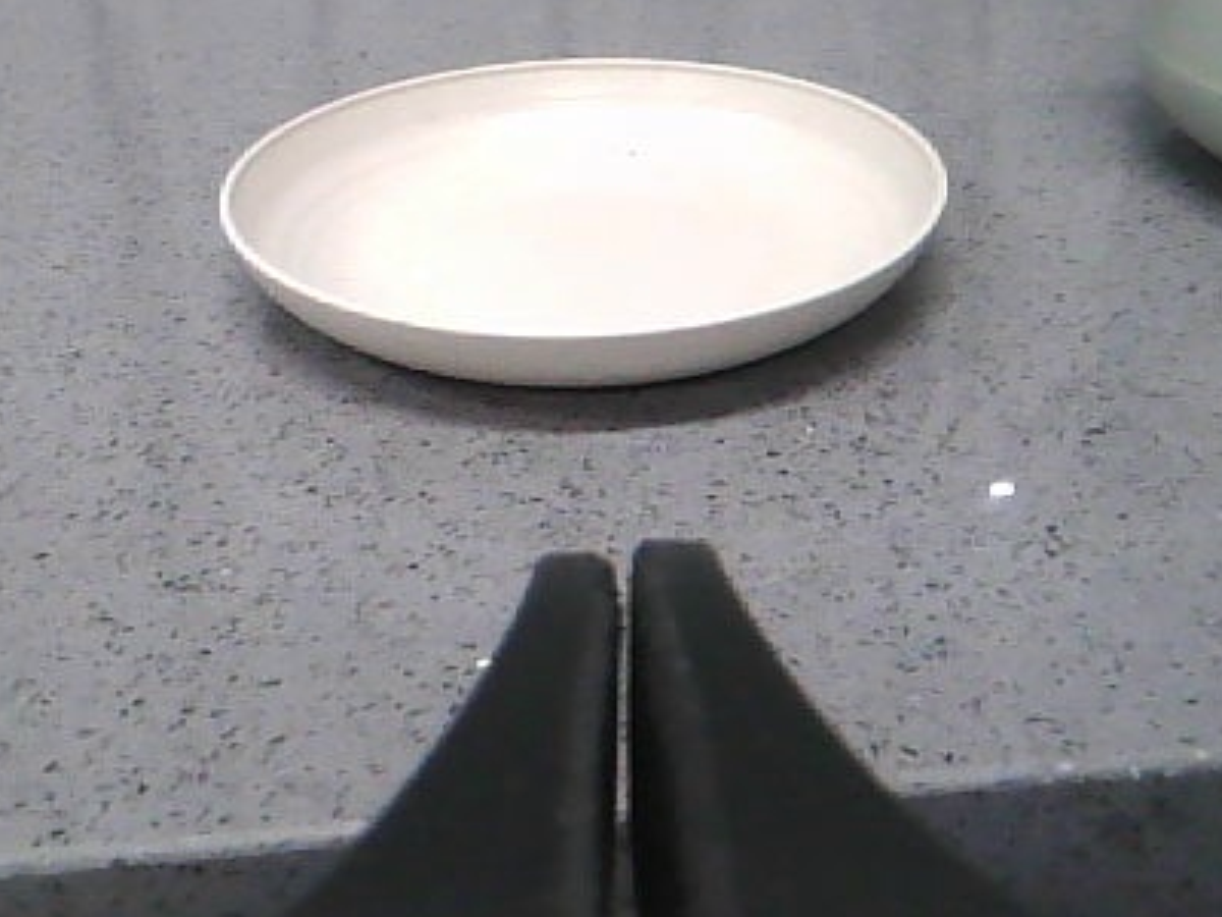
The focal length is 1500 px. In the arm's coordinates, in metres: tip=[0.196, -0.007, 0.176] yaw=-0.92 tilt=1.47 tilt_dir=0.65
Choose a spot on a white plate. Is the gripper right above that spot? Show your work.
White plate: at (578, 218)
Spot straight below the gripper: below the picture
Gap right in the picture ≈ -0.010 m
Gap up in the picture ≈ 0.304 m
Picture right, in the arm's axes = (cos(yaw), sin(yaw)) = (cos(-0.92), sin(-0.92)) = (0.606, -0.796)
Picture up, in the arm's axes = (-sin(yaw), cos(yaw)) = (0.796, 0.606)
Move = gap right · picture right + gap up · picture up = -0.010 · (0.606, -0.796) + 0.304 · (0.796, 0.606) = (0.236, 0.192) m
New position = tip + move = (0.196, -0.007) + (0.236, 0.192) = (0.432, 0.185) m
Length of the move = √(0.236² + 0.192²) = 0.304 m
Lined up (within 0.02 m)? 0.304 ≥ 0.02, so no
